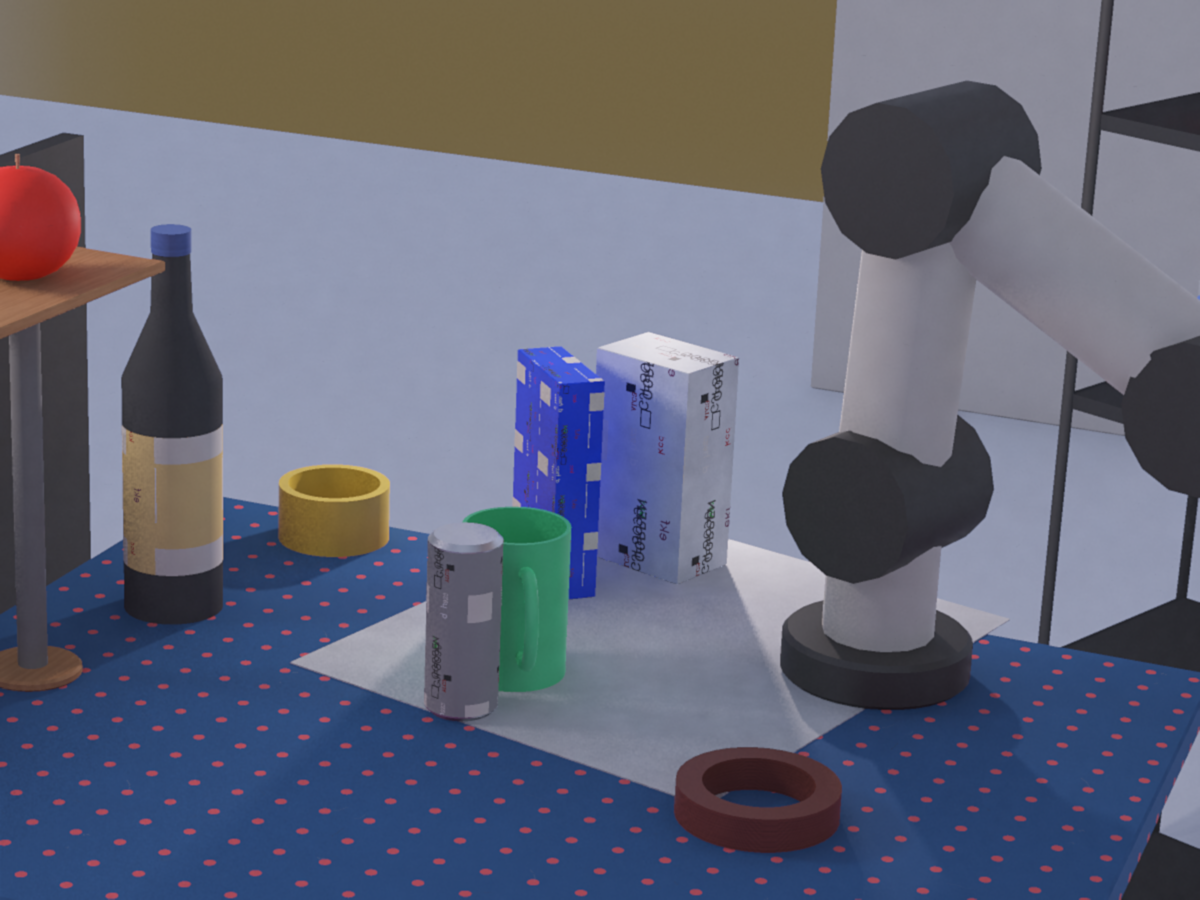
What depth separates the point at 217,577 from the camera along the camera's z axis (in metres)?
2.17

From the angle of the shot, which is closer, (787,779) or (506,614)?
(787,779)

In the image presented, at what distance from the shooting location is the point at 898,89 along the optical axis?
5.12 metres

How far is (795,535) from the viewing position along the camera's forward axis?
2065 millimetres

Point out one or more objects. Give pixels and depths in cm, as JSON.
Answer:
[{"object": "can", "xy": [463, 621], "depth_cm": 198.0}, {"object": "bottle", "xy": [172, 452], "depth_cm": 211.3}]

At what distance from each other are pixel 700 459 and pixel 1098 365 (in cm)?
40.3

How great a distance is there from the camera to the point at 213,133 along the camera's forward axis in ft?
23.60

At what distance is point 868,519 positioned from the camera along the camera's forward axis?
6.628 feet

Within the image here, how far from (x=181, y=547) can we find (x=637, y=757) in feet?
1.34

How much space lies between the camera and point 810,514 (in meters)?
2.05

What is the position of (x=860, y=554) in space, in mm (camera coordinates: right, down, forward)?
(187, 75, 2032)

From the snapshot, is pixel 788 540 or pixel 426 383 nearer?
pixel 788 540

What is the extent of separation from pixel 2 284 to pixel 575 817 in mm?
542

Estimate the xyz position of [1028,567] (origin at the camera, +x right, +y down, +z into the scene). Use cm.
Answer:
(68.2, 18.7, 450.3)

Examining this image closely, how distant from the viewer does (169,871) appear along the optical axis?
1.78 meters

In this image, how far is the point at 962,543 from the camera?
180.86 inches

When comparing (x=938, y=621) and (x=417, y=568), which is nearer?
(x=938, y=621)

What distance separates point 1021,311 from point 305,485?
676 millimetres
